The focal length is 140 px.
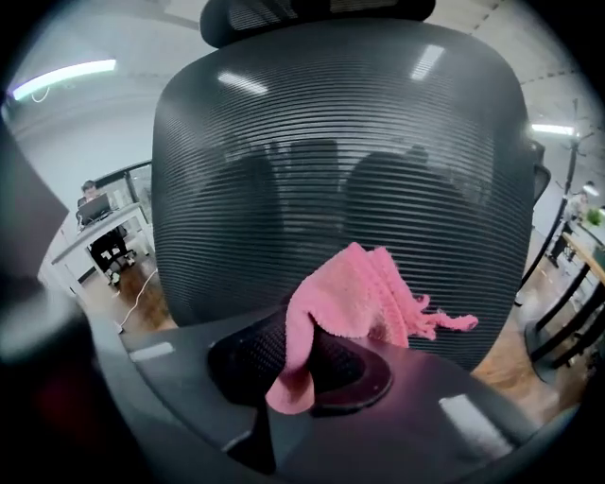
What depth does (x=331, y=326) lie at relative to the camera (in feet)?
0.259

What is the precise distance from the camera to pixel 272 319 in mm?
77

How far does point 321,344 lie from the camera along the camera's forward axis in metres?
0.078

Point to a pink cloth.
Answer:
(363, 289)

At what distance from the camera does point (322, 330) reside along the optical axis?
0.082m

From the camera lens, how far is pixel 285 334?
80mm
